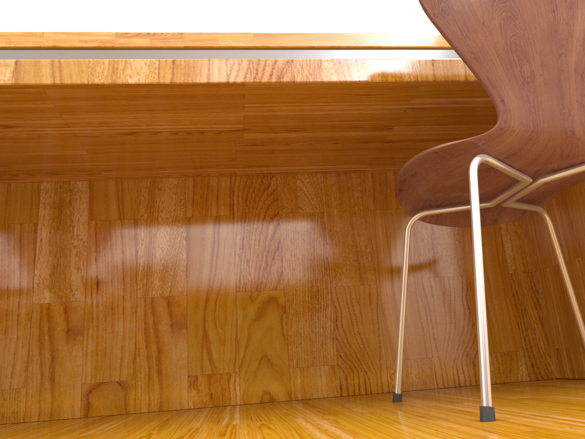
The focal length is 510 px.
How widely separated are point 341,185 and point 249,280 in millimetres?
347

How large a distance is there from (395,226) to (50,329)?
87 centimetres

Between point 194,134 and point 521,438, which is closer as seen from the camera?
point 521,438

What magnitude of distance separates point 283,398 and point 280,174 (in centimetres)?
55

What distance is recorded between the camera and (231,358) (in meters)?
1.19

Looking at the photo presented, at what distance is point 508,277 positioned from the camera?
1.31m

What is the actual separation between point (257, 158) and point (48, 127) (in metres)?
0.45

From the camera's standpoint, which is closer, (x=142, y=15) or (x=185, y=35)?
(x=185, y=35)

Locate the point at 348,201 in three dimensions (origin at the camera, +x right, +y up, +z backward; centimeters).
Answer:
(15, 5, -133)

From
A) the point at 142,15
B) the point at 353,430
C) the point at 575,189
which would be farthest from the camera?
the point at 142,15

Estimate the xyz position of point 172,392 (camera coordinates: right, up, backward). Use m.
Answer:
(-0.27, -0.39, -1.15)

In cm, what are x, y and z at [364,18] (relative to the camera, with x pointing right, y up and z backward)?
(67, 185, -467)

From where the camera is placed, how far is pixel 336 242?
1292 mm

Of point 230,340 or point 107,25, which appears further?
point 107,25

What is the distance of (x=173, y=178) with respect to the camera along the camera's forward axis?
1292 mm

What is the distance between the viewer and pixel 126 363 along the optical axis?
1.16 meters

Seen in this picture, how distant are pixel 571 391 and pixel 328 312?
1.76 ft

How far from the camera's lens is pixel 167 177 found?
128 cm

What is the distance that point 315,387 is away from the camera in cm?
119

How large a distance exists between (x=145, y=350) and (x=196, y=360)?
119 mm

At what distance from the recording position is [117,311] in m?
1.19

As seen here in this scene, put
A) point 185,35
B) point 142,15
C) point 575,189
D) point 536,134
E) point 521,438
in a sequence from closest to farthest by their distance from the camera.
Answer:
point 521,438
point 536,134
point 575,189
point 185,35
point 142,15

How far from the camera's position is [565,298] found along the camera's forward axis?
120 centimetres
